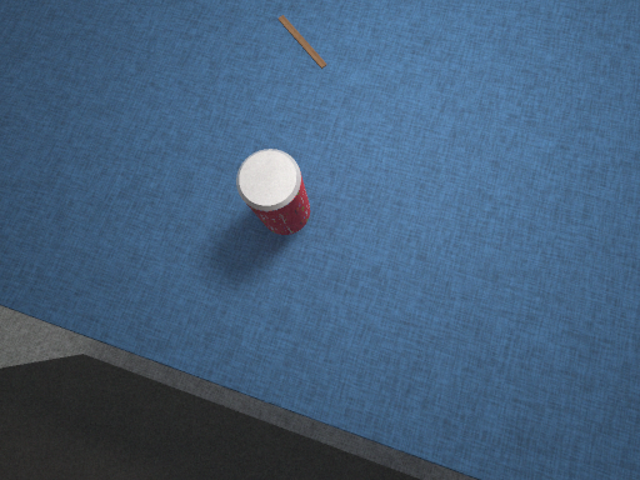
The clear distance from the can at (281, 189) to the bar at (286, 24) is 187mm.
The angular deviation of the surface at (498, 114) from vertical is 90°.
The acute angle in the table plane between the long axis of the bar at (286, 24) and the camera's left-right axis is 53°.
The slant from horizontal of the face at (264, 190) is 0°.
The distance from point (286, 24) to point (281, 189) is 326mm.
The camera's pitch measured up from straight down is 12°.
